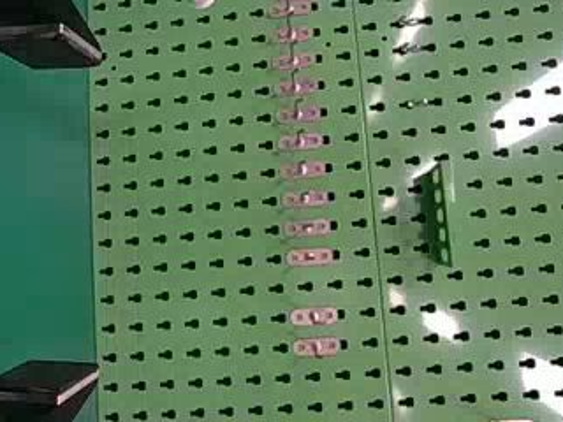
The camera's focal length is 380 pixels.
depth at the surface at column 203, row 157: 27 in
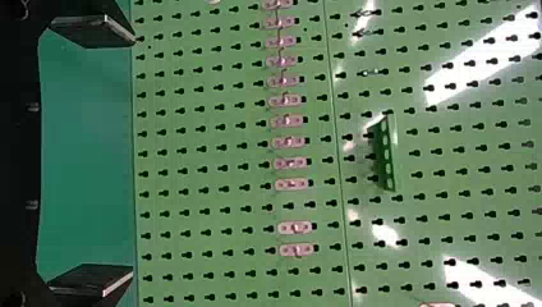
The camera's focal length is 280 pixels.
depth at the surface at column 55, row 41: 19 in
